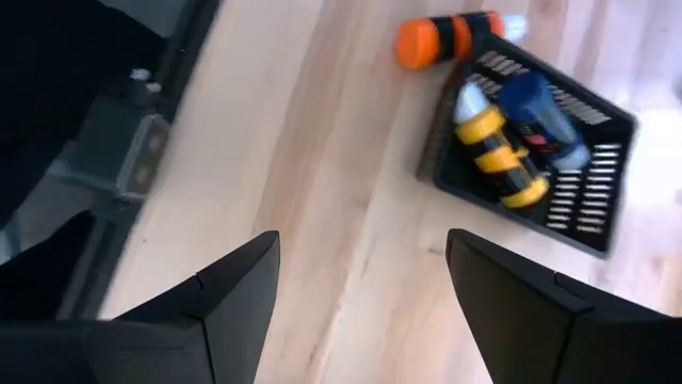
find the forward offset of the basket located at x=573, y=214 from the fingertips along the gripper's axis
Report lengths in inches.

6.2 in along the approach axis.

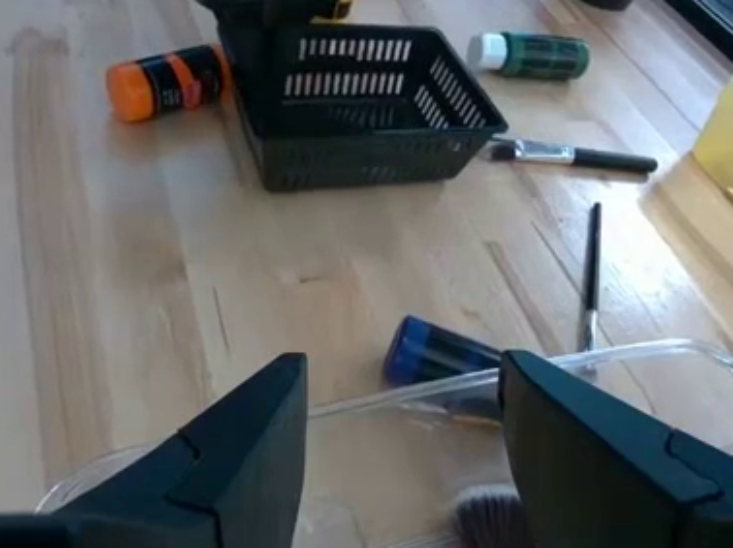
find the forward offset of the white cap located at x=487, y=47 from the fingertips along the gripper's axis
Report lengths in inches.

16.9 in along the approach axis.

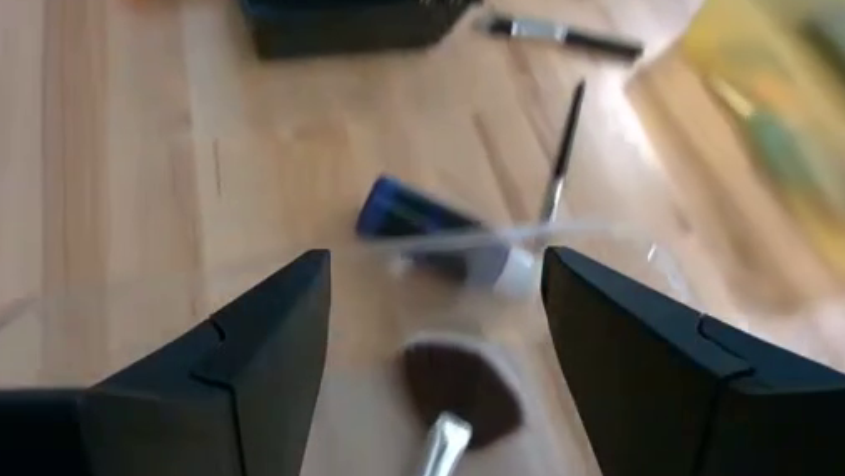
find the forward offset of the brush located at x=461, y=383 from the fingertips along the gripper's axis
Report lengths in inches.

4.4 in along the approach axis.

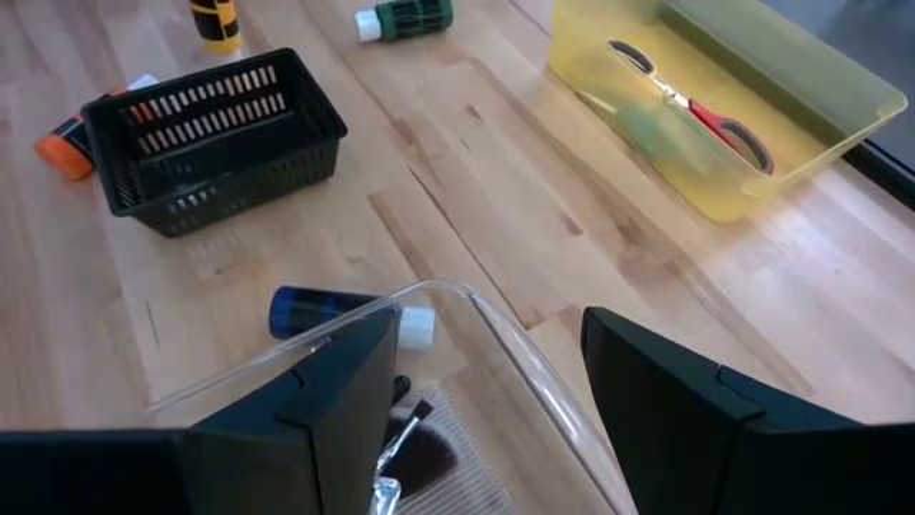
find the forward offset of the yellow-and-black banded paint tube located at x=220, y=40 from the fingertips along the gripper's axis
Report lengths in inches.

13.7 in along the approach axis.

